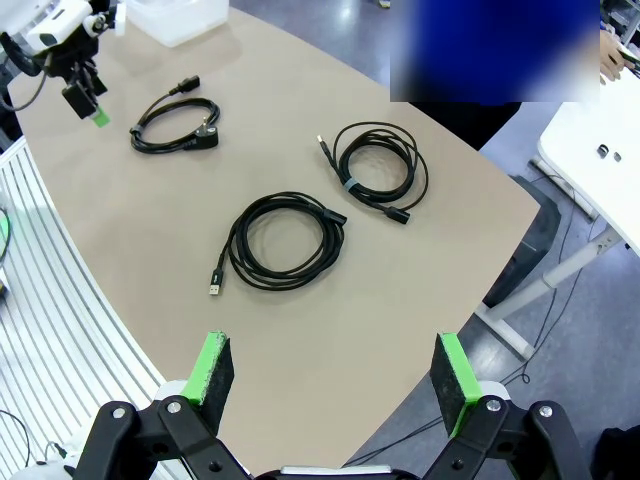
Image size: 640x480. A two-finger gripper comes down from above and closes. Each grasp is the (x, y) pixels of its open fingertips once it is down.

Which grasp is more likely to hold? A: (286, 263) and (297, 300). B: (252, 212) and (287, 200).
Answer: A

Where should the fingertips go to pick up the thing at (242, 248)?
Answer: [[286, 258], [324, 292]]

